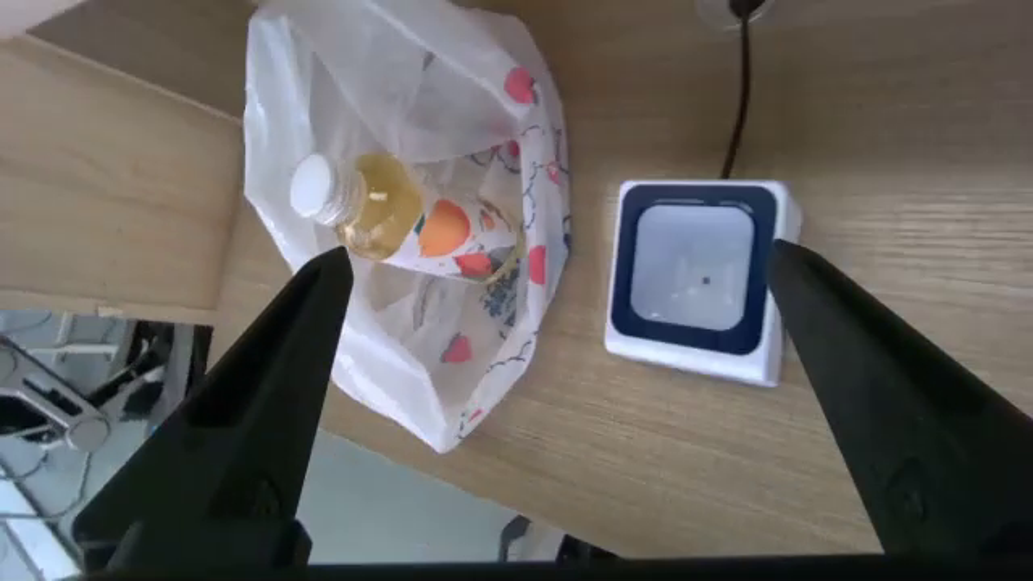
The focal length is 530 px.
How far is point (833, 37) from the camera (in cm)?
32.4
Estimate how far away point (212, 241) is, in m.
0.677
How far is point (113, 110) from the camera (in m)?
0.564
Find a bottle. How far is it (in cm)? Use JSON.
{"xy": [380, 204], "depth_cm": 32.0}
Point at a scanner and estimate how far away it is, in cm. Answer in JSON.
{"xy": [701, 283], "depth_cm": 28.7}
